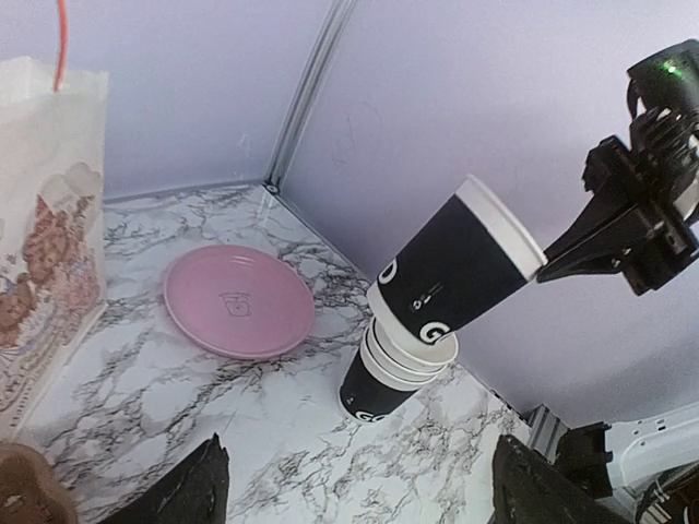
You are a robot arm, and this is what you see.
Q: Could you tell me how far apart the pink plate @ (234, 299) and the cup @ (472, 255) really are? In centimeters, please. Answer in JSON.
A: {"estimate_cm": 35.6}
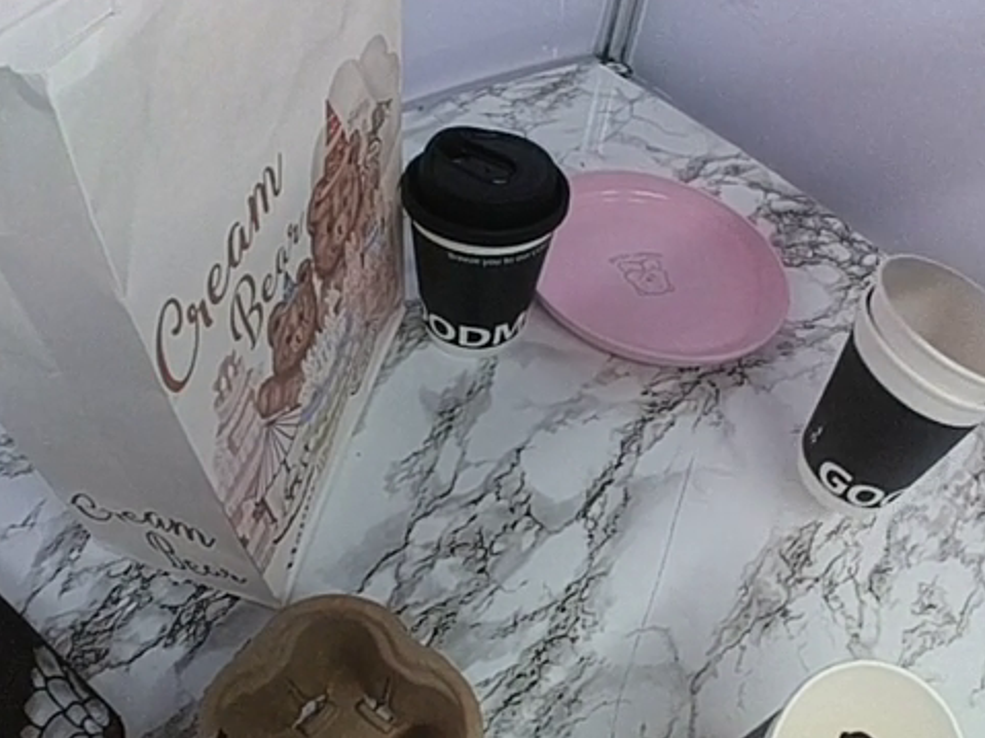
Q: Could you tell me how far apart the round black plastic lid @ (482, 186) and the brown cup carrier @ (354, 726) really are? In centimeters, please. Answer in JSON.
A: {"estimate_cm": 26.5}
